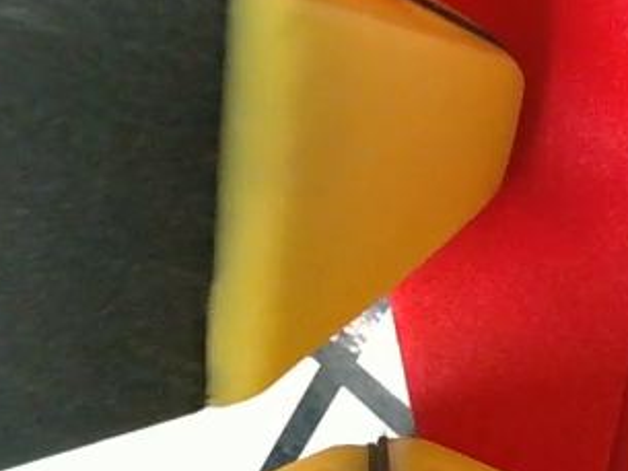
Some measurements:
Input: The point at (118, 284) is how far from the camera, in inches?
Output: 2.3 inches
Input: Estimate depth: the point at (445, 262). (in inches)
Output: 3.6 inches
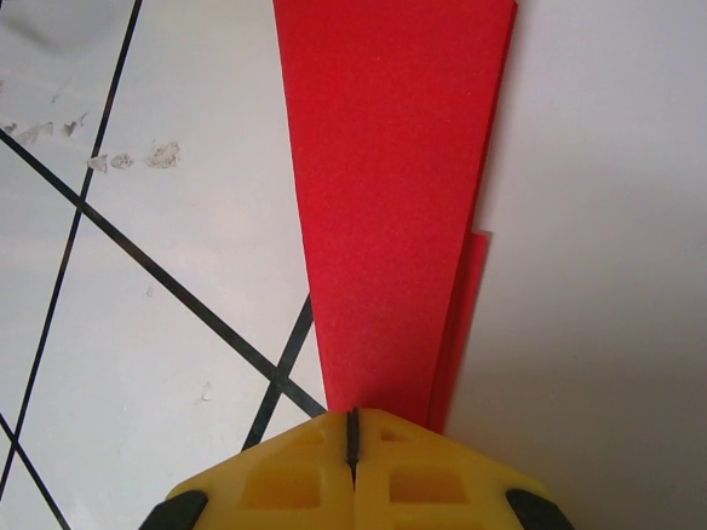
Input: The point at (22, 242) is how far from the camera, in inches?
Output: 7.1 inches
Input: Estimate depth: the point at (45, 53). (in inches)
Output: 6.8 inches
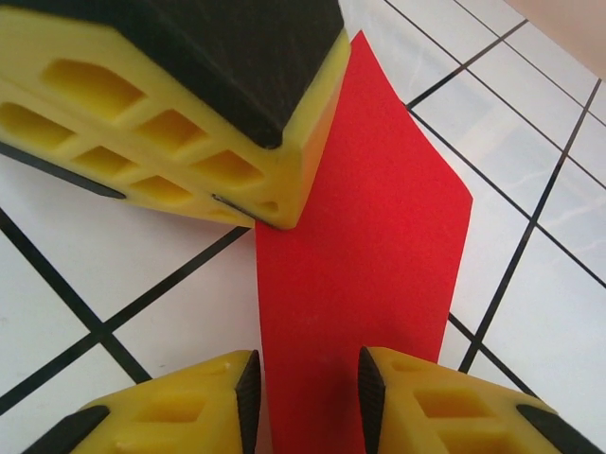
Input: The point at (435, 64) is how far from the camera, in inches?
Output: 10.6 inches
Input: Estimate depth: the point at (537, 236). (in inches)
Output: 8.3 inches
